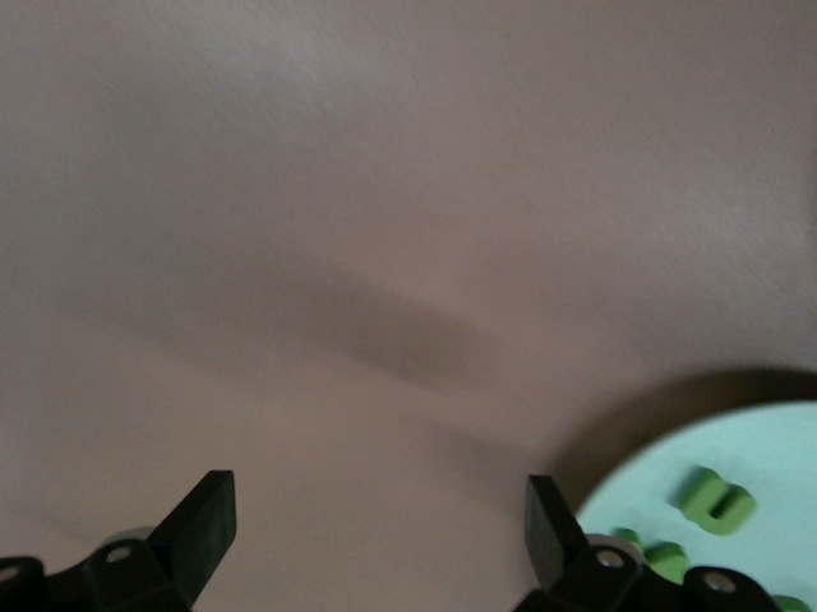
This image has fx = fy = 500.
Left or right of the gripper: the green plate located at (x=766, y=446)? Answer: right
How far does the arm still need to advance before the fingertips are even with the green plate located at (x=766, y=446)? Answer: 1.6 inches
